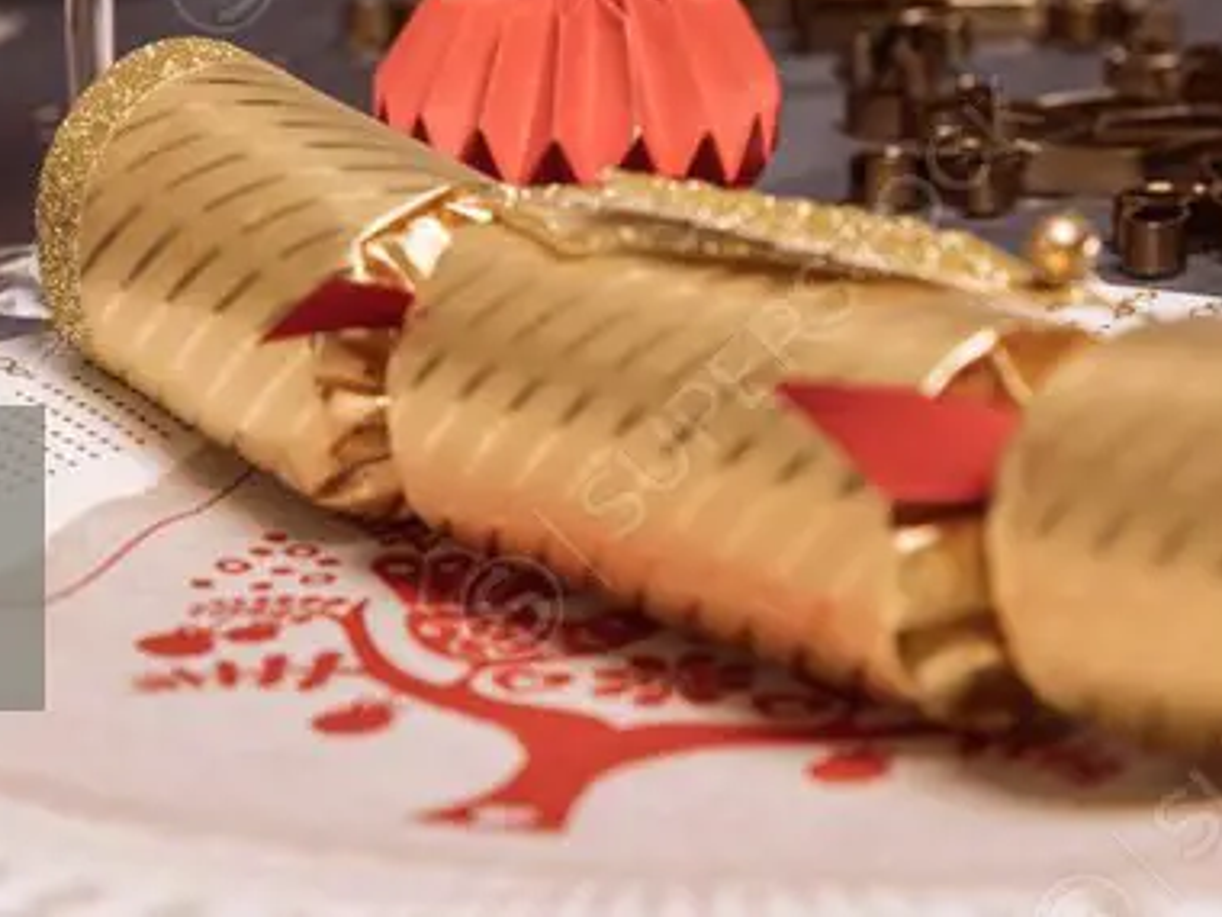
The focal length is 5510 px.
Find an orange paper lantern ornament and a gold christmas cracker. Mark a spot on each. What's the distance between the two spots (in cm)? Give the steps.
Orange paper lantern ornament: at (586, 69), depth: about 101.9 cm
Gold christmas cracker: at (741, 503), depth: about 77.5 cm
Difference in the image plane: about 5.8 cm
Depth difference = 101.9 - 77.5 = 24.4 cm
Total distance = sqrt(difference in the image plane^2 + depth difference^2) = sqrt(5.8^2 + 24.4^2) = 25.1 cm
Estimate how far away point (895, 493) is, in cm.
76.3
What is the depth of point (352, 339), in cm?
83.8
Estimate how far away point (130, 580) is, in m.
0.819
